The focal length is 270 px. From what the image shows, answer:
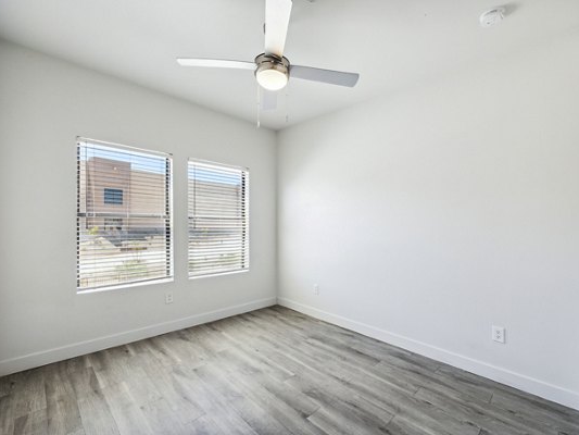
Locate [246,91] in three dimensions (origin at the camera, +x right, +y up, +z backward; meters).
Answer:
(-0.47, 1.37, -3.00)

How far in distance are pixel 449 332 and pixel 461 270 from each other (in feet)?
1.93

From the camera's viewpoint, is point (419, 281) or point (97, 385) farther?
point (419, 281)

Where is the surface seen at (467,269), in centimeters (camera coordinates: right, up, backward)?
(157, -45, -235)

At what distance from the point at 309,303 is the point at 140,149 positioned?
9.13 ft

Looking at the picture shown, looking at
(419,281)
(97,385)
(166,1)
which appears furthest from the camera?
(419,281)

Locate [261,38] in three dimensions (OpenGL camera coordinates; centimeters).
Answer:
(-21, 139, -213)

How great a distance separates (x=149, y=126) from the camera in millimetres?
3033

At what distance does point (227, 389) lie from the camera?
2.10m

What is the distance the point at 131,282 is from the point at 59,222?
87cm

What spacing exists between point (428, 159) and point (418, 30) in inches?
43.2

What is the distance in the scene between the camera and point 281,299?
418 centimetres

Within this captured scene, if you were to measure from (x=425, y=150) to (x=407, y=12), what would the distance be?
1213 millimetres

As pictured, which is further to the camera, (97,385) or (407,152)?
(407,152)

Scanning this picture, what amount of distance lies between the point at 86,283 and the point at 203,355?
1.31 meters

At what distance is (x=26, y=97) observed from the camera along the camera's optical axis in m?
2.38

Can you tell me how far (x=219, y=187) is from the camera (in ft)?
12.2

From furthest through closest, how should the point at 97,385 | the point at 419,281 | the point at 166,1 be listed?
1. the point at 419,281
2. the point at 97,385
3. the point at 166,1

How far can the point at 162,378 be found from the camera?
2253 millimetres

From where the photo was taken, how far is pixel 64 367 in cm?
243

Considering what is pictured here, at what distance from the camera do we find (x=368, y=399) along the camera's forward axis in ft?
6.44

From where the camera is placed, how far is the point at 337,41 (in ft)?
7.03
